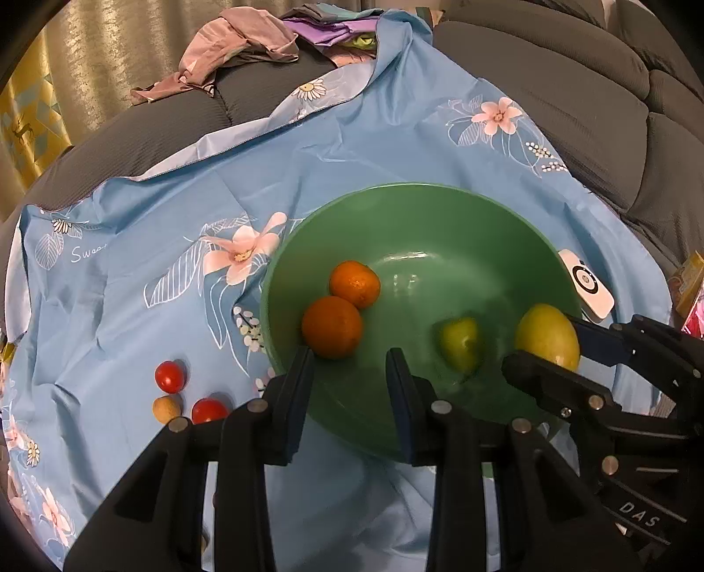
Q1. Pixel [452, 164] and pixel [361, 411]: which of them is farther from the lens?
A1. pixel [452, 164]

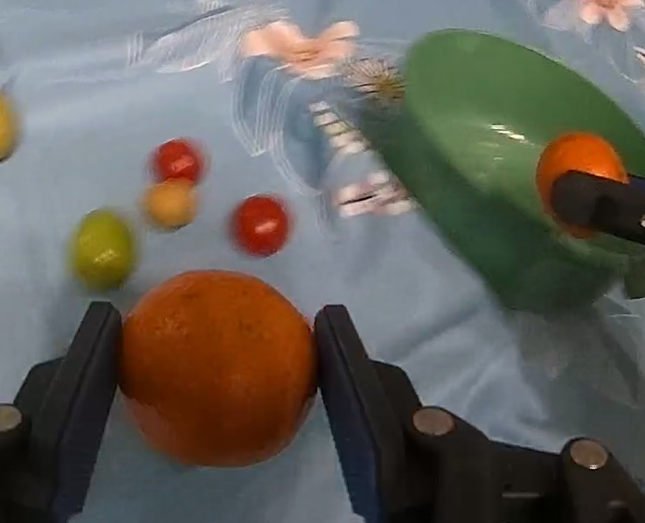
Q2. Pixel [145, 497] and pixel [343, 51]: which of them is farther from the lens?
A2. pixel [343, 51]

